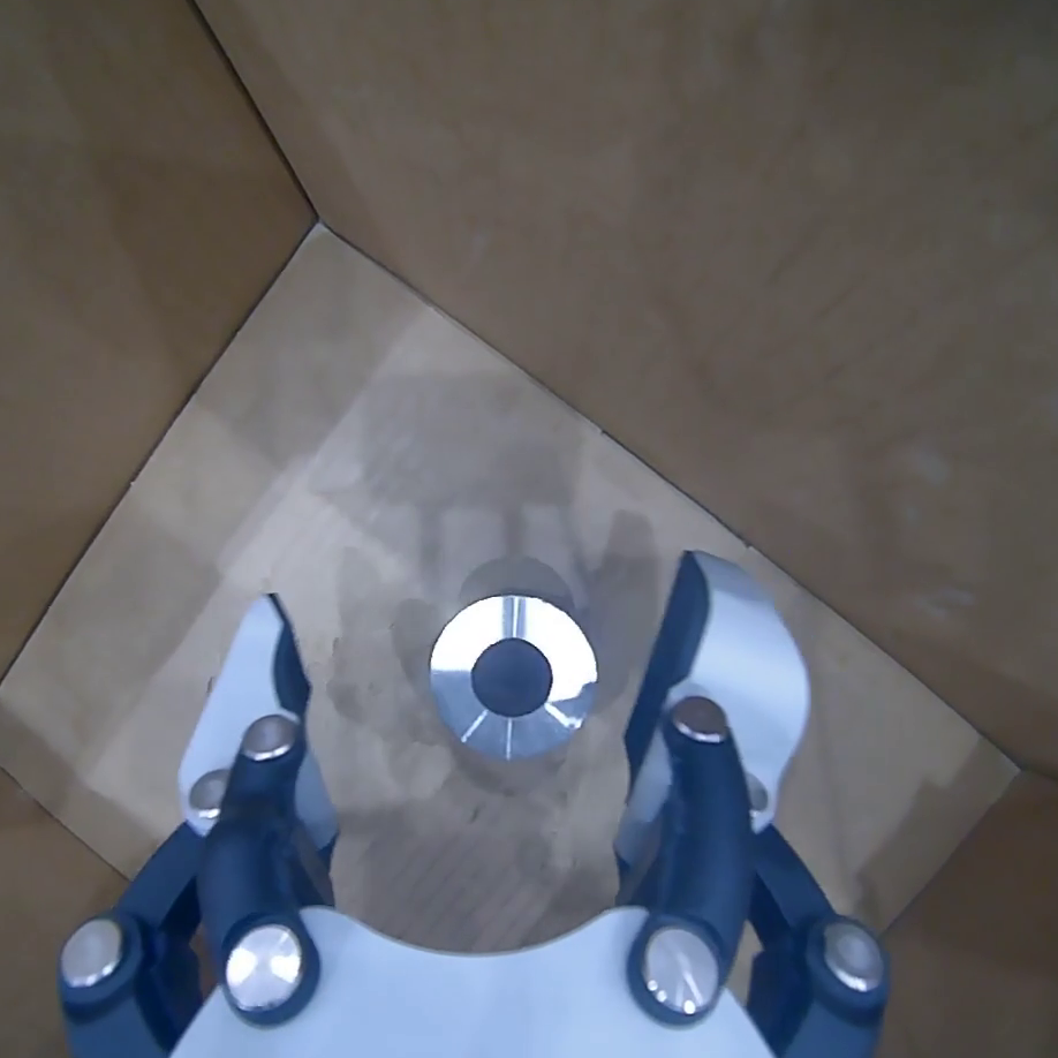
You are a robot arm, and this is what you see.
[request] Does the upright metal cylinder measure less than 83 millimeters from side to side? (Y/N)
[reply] Y.
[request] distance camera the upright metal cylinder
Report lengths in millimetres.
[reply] Around 124 millimeters.
